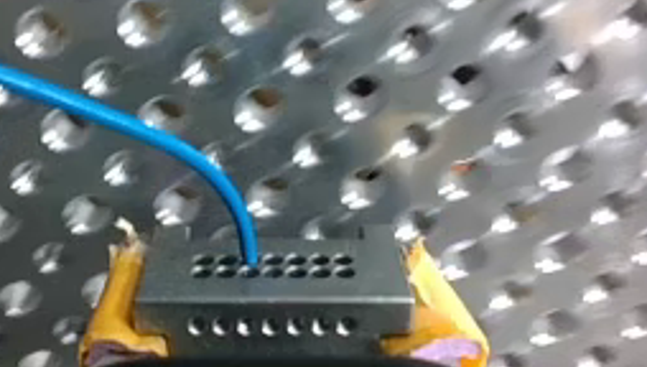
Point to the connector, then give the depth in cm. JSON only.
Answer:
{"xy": [273, 271], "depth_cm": 12.1}

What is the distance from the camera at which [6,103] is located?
0.149 meters

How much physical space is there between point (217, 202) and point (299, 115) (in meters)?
0.026

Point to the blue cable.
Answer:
(8, 80)

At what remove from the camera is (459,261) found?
171 millimetres

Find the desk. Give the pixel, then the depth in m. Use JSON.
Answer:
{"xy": [531, 31], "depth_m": 0.147}

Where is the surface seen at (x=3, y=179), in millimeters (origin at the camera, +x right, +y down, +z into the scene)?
(-67, -1, 158)

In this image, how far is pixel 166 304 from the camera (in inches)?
4.40

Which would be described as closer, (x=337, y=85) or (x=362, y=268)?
(x=362, y=268)

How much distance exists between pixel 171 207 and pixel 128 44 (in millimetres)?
37

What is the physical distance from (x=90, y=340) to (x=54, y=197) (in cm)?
5.7

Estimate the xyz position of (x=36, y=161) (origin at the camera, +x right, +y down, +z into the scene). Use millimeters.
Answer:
(-60, -4, 156)

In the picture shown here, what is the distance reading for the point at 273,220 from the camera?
0.165 meters

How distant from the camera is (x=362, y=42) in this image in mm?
146

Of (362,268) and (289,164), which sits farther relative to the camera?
(289,164)

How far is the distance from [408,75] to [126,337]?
74mm

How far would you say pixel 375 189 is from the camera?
162mm

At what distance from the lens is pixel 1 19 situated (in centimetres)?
14.1

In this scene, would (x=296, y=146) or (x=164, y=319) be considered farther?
(x=296, y=146)

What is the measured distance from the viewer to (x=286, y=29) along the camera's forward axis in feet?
0.474
